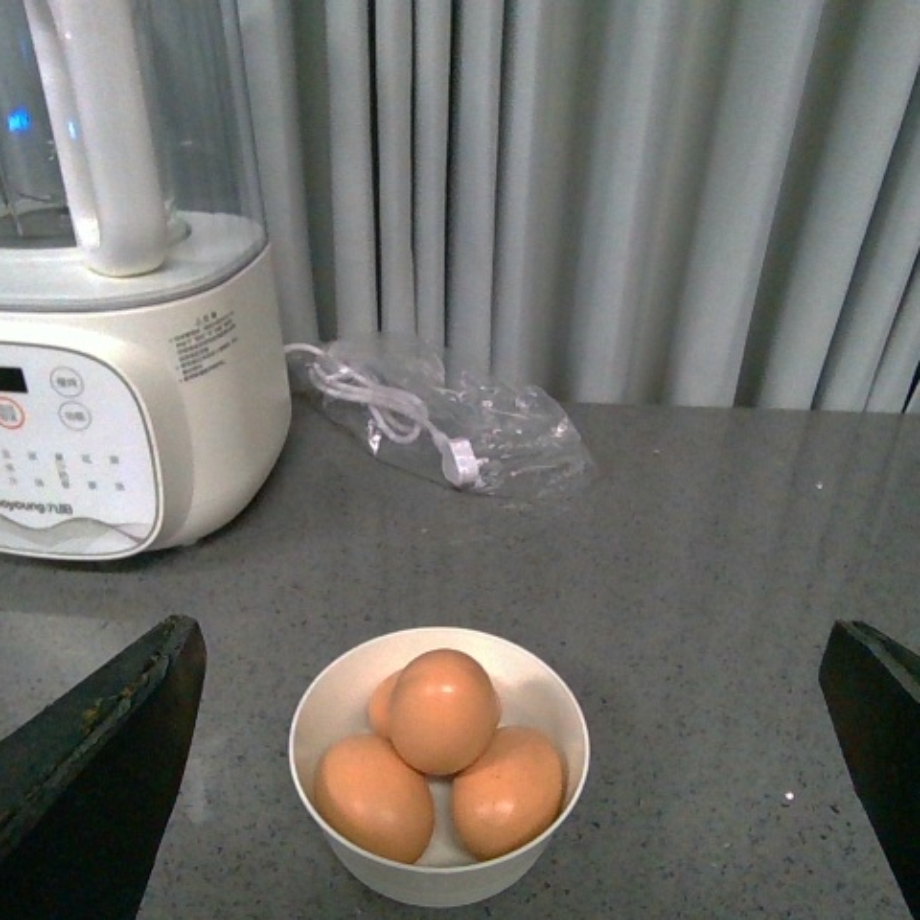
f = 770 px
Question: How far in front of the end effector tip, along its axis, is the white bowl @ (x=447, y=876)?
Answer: Approximately 3.1 inches.

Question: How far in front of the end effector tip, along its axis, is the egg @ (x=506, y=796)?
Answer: Approximately 4.3 inches.

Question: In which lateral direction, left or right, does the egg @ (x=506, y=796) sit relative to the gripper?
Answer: Right.

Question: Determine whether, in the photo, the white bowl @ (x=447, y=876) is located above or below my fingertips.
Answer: Below.

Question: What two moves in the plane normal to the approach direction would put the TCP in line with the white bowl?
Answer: 0.2 inches to the left / 7.1 inches down.

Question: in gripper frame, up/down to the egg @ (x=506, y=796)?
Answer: 7.0 inches down.

